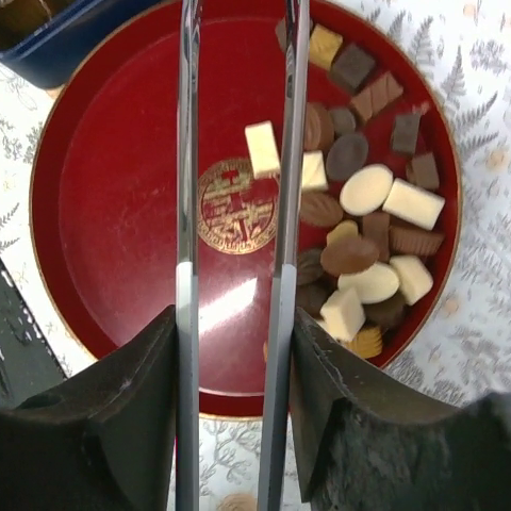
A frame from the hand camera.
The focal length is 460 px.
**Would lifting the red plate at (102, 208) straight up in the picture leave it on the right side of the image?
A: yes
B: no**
B

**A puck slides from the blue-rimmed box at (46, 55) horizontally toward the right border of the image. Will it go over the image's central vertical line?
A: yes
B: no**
A

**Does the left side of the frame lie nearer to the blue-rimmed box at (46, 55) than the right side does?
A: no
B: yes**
B

